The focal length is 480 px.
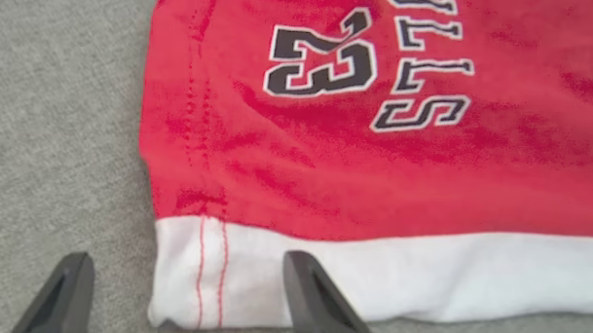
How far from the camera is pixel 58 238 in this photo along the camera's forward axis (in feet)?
0.352

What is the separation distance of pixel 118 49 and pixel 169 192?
0.062 meters

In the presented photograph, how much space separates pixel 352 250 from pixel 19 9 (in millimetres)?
127

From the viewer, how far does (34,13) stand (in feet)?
0.480

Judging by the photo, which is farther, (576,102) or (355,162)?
(576,102)

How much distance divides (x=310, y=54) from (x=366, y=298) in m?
0.077

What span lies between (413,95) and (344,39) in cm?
2.7

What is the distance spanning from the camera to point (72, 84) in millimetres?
134

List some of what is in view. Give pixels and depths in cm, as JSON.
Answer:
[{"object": "shorts", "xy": [502, 54], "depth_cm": 16.4}]

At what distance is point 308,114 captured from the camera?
0.142 metres

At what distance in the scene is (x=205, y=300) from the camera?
10.3cm

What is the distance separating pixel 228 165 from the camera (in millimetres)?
125

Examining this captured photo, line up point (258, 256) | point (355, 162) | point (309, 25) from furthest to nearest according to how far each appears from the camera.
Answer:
point (309, 25) > point (355, 162) > point (258, 256)

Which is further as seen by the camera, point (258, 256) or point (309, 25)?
point (309, 25)

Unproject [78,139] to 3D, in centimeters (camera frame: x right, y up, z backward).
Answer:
(-5.9, 0.8, -12.4)

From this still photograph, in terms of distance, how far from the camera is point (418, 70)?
14.6 cm

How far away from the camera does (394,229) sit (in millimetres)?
134

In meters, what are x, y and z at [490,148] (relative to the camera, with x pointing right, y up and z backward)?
(0.057, 0.005, -0.157)
